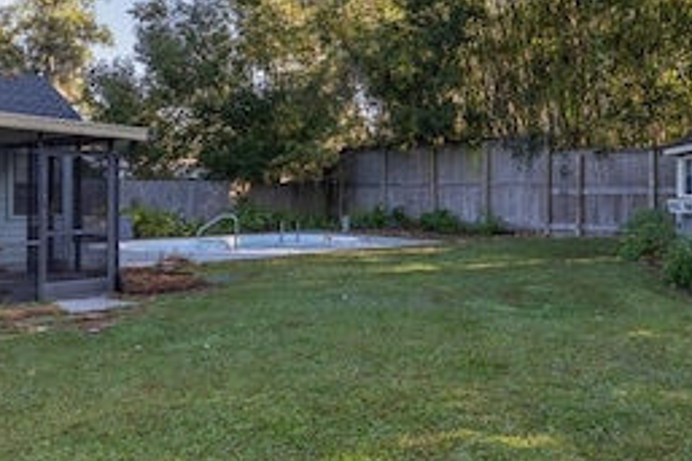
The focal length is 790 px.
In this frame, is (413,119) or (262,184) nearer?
(413,119)

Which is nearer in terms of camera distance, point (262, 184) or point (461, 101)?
point (461, 101)

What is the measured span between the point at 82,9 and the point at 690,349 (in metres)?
18.3

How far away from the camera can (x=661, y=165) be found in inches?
538

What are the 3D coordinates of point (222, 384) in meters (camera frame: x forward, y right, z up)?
(4.69, -0.67, -0.86)

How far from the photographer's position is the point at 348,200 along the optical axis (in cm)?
2013

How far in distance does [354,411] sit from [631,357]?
2042mm

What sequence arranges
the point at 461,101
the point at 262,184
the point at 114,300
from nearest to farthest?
the point at 114,300 → the point at 461,101 → the point at 262,184

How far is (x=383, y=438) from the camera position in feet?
11.9

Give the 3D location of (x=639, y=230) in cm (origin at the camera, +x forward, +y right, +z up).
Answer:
(1065, 413, 0)

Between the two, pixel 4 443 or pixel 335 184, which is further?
pixel 335 184

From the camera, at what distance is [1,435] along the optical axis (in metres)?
3.95

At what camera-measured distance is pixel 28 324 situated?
697 cm

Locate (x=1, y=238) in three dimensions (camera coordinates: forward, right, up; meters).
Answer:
(10.76, -4.31, -0.07)

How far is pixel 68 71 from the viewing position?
21.2 meters

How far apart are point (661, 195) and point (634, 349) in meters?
9.37

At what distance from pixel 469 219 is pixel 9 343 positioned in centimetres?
1196

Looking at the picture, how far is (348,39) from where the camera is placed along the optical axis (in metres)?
18.2

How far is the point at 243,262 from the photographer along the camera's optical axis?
1166cm

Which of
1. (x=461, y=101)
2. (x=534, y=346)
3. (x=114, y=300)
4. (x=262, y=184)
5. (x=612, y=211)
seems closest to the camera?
(x=534, y=346)

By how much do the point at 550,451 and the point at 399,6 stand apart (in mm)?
14901

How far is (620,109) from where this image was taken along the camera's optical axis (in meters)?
14.4

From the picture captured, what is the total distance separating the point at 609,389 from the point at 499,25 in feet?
42.4
